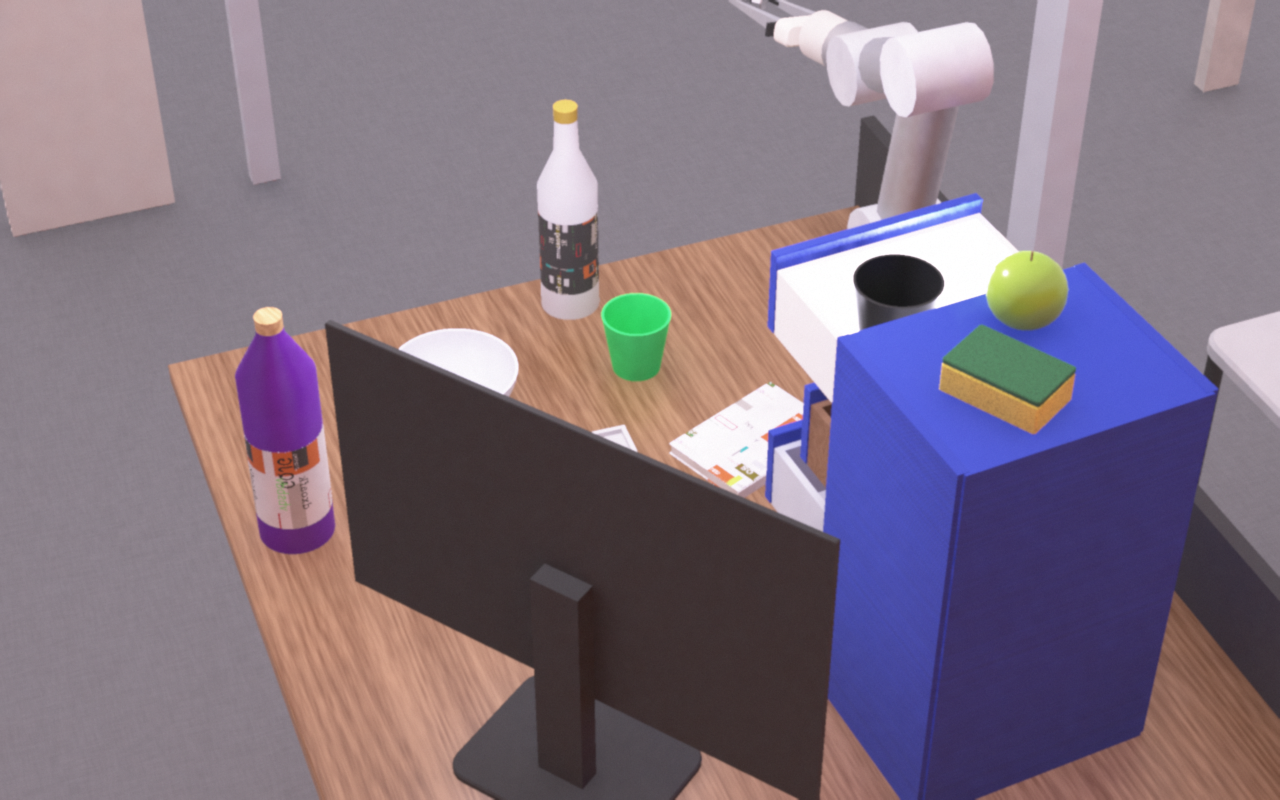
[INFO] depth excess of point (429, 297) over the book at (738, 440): 1.5 meters
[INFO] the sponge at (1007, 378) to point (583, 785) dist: 0.6 meters
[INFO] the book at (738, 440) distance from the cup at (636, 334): 0.2 meters
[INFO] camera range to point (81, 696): 3.3 meters
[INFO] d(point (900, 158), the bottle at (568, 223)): 0.4 meters
